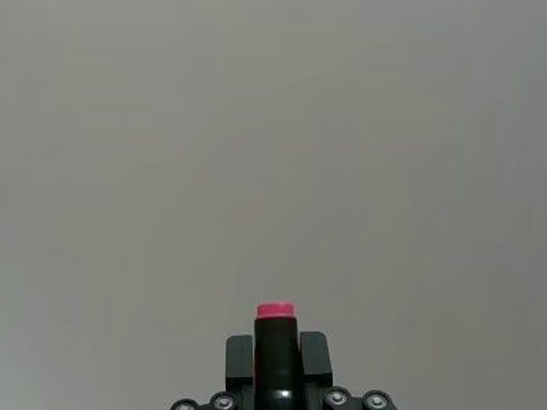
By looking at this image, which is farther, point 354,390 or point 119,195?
point 119,195

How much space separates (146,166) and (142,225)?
42 mm

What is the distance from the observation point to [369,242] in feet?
1.018

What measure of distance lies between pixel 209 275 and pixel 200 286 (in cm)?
1.2

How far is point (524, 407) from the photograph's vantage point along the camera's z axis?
282mm

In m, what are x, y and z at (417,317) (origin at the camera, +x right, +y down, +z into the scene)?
(0.077, 0.060, 0.304)

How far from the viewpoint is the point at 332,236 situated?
322 millimetres

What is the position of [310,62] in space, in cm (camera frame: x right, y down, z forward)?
(2.0, -7.9, 30.9)

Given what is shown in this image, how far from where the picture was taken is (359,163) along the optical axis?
1.002 feet

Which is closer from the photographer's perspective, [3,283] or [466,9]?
[466,9]

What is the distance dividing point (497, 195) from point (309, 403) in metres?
0.173

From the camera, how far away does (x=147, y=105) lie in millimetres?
378

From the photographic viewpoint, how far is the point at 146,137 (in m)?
0.383

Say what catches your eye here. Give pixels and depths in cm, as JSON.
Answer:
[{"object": "pen", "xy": [276, 343], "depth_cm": 15.2}]

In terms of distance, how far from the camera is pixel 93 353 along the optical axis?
0.444 metres

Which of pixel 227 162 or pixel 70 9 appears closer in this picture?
pixel 227 162

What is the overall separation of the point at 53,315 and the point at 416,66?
350 mm

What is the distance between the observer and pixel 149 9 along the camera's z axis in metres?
0.364
